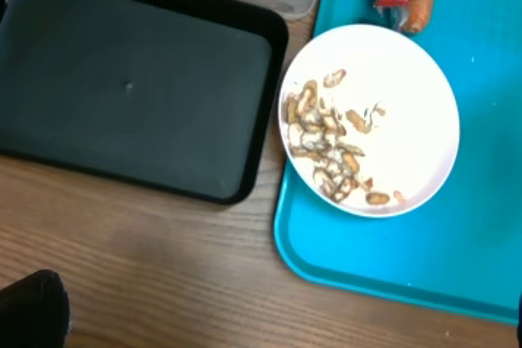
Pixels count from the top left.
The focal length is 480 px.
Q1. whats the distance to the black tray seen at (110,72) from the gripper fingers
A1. About 0.396 m

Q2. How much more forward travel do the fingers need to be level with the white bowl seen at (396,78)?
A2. About 0.381 m

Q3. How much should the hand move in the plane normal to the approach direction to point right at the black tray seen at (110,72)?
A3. 0.172 m left; 0.074 m down

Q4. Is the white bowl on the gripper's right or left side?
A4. Right

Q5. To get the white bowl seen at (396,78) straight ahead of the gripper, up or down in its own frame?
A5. Down

